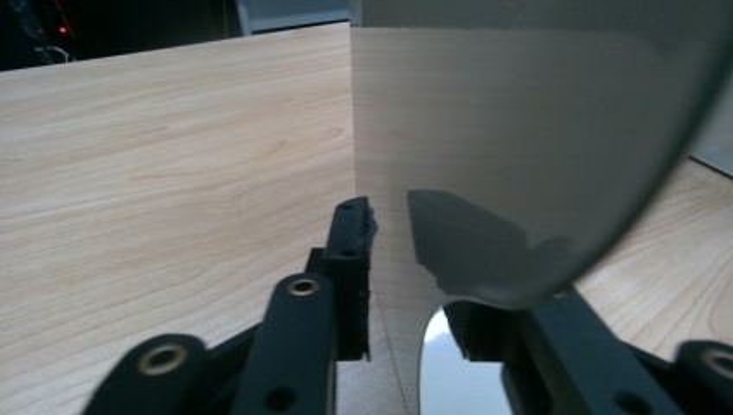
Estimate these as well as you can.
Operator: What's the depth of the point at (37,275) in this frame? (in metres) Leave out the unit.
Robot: 0.18
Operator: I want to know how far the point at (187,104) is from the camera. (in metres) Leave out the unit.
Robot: 0.31
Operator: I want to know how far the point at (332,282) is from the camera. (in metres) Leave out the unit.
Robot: 0.07
